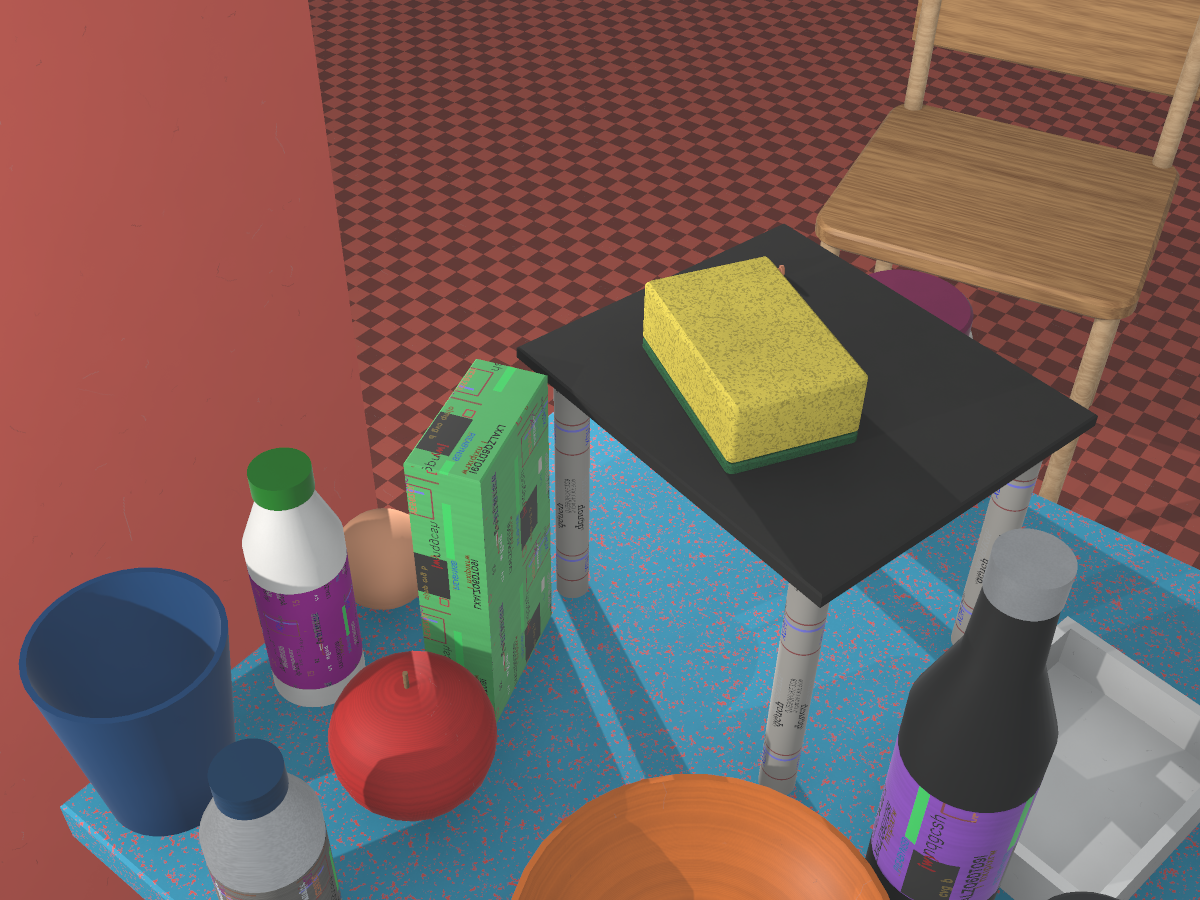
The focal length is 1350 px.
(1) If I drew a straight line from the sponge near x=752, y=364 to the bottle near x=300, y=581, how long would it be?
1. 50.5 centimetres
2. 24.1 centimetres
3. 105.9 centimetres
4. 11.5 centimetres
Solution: 2
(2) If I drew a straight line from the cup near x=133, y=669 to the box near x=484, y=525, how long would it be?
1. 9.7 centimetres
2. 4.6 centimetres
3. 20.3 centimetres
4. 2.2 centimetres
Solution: 3
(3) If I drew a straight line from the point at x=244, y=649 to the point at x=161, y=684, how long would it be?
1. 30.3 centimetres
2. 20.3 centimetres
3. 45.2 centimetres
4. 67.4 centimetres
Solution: 4
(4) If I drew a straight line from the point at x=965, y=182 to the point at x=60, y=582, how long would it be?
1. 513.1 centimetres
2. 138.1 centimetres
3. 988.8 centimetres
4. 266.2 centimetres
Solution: 2
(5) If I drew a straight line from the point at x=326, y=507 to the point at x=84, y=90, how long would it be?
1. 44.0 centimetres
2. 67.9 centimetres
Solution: 1
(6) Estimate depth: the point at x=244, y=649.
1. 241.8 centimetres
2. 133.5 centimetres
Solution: 2
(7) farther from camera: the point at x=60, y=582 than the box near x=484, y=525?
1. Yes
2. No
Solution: 1
